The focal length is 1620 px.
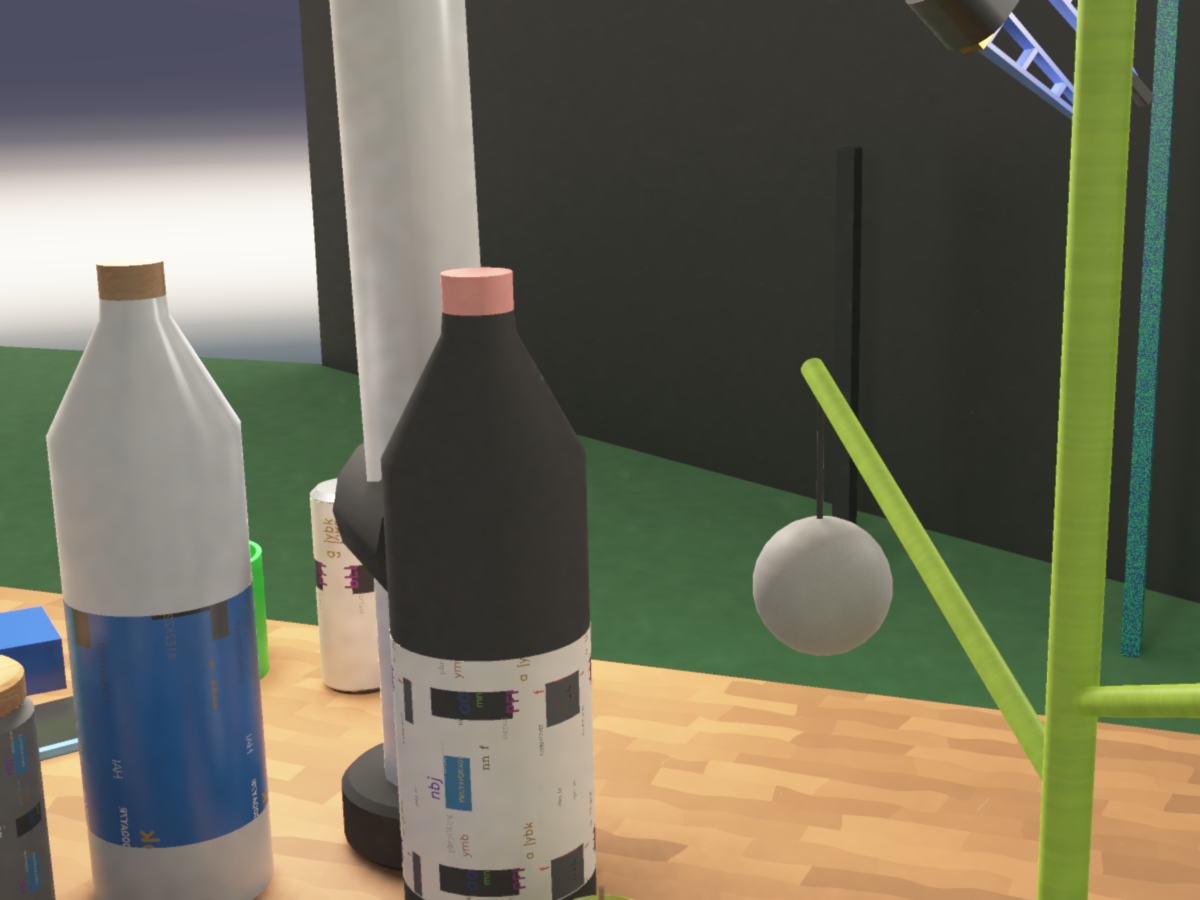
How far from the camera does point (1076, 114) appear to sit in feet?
1.23

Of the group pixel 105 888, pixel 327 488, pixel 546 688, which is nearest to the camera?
pixel 546 688

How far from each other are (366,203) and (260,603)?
15.71 inches

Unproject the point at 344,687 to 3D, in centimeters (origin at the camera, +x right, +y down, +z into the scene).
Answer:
(-16.5, 15.3, 104.7)

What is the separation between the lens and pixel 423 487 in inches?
26.05

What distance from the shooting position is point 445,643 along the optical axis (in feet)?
2.21

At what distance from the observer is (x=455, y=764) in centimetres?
68.6

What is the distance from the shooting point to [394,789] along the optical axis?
83.2 cm

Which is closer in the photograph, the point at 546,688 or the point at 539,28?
the point at 546,688

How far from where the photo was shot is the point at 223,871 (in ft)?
2.56

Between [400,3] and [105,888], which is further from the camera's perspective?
[105,888]

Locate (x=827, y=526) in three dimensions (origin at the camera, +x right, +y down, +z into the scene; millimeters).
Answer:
(77, 26, 552)

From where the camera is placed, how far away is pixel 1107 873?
0.80m

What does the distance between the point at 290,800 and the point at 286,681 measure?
18.2cm

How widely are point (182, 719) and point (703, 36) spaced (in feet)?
11.67

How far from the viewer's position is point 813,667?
9.623ft

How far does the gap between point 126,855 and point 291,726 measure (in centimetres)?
23.8
